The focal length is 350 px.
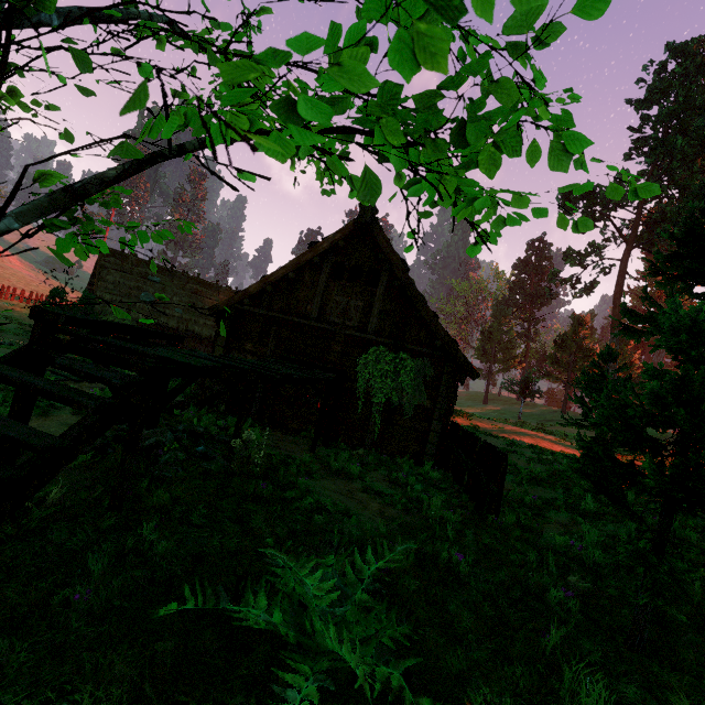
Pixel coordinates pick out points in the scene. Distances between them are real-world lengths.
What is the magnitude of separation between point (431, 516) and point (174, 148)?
208 inches

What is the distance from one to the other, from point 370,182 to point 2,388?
33.3 ft

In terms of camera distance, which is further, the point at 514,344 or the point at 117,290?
the point at 514,344

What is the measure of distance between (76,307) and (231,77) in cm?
2391

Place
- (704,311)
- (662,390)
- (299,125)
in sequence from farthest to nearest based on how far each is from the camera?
(704,311), (662,390), (299,125)

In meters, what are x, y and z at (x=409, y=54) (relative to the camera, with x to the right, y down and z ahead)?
(0.12, -0.62, 0.74)

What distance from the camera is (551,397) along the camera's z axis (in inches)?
2477

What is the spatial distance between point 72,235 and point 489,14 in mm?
2487

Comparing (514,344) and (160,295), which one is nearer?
(160,295)

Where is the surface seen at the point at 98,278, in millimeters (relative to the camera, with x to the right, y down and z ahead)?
(-18222, -5336, 25297)

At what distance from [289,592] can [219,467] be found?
2.99 meters

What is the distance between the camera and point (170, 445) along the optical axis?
5391 mm

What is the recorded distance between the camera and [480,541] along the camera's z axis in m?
4.77

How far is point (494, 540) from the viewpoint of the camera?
498cm

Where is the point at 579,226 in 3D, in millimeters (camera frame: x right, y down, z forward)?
(1026, -569, 1590)

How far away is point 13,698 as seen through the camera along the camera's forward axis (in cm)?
180

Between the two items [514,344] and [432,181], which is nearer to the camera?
[432,181]

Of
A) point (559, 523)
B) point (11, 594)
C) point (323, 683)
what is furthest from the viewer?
point (559, 523)

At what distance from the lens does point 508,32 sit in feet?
3.30

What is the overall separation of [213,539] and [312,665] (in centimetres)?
162

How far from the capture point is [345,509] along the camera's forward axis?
484cm

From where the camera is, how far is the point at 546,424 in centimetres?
3397

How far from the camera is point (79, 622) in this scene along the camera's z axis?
7.45 ft
